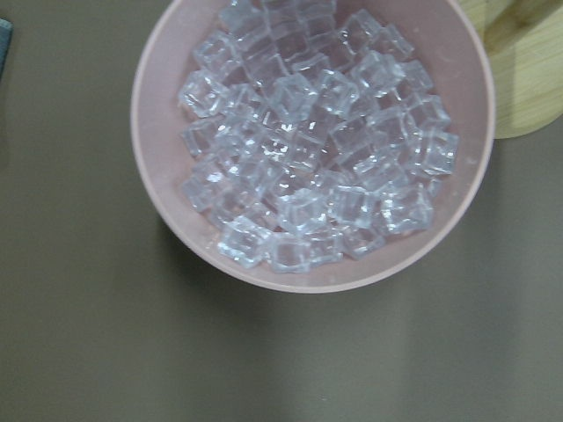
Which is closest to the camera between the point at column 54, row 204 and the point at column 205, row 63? the point at column 205, row 63
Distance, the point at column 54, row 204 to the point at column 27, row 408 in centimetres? around 16.2 centimeters
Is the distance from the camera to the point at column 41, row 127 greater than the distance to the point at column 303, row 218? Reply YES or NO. YES
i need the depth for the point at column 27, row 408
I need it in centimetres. around 31.9 centimeters
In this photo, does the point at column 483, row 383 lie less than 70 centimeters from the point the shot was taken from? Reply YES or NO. YES
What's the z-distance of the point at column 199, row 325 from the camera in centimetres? around 32.0 centimeters
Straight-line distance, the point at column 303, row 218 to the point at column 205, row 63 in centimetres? around 12.1 centimeters
